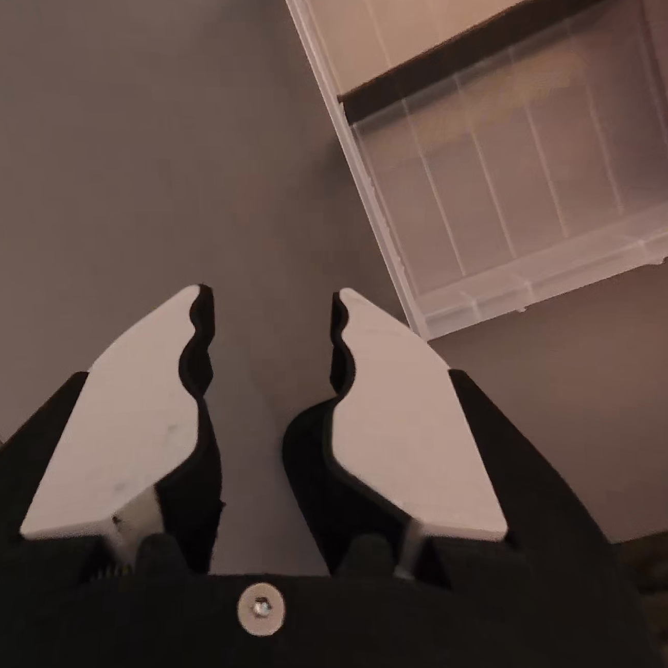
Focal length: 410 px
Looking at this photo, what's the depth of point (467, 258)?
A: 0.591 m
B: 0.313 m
B
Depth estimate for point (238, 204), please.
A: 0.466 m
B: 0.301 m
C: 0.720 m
B
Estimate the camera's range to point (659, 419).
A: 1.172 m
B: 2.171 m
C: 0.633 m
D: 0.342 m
D
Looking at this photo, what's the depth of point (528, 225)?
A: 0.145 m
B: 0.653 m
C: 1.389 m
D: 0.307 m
D
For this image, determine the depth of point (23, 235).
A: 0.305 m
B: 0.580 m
A
